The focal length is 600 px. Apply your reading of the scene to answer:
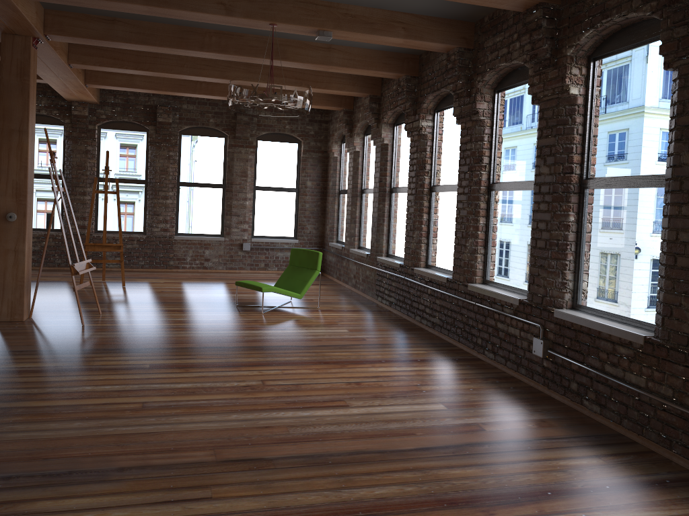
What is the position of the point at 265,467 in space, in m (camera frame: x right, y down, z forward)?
(-0.43, 1.28, 3.21)

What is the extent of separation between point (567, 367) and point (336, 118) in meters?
7.89

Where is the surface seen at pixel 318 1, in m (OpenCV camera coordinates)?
(-0.25, -2.20, 5.71)

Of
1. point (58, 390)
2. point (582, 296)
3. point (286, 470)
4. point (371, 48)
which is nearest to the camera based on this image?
point (286, 470)

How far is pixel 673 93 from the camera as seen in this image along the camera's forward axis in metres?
3.76

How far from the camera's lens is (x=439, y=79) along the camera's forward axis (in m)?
6.96

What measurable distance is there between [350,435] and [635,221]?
2457 millimetres

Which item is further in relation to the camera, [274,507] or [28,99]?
[28,99]

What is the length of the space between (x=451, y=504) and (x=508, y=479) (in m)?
0.48

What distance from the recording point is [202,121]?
11528 millimetres

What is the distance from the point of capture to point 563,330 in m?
4.65

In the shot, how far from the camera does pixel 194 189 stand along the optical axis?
11749 millimetres

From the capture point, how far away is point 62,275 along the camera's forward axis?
10.2 m

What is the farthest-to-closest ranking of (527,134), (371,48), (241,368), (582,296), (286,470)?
(371,48) > (527,134) > (241,368) > (582,296) > (286,470)

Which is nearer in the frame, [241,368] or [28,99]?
[241,368]

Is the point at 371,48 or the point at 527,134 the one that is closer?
the point at 527,134

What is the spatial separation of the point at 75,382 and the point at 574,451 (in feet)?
11.6

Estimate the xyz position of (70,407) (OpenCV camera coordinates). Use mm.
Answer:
(-1828, 1182, 3974)

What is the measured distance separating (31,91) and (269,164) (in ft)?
19.7

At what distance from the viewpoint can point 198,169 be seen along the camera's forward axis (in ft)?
38.6

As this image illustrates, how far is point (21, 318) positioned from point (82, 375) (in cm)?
232

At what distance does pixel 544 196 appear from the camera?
16.3 ft

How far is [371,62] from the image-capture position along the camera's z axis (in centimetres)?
740
